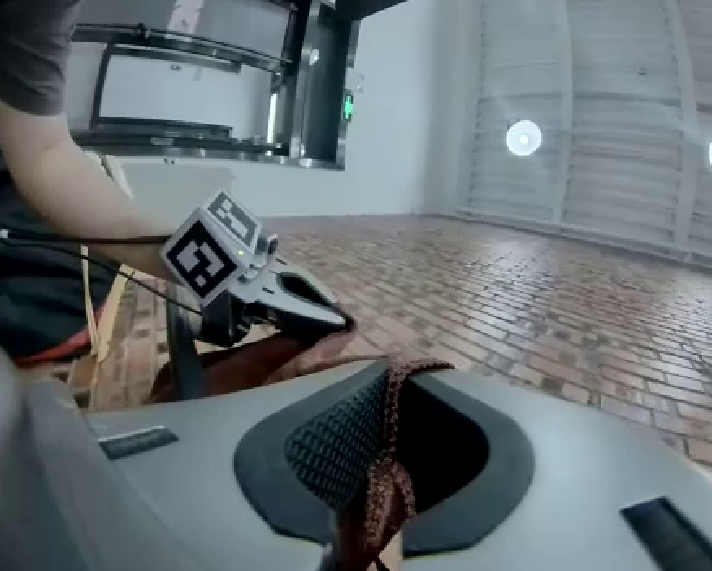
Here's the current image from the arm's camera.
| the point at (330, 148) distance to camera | 255 centimetres. |
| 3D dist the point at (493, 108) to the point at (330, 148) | 324 centimetres. |
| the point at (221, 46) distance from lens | 154 centimetres. |
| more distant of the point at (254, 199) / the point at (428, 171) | The point at (428, 171). |
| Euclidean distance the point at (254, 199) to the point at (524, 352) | 241 centimetres. |
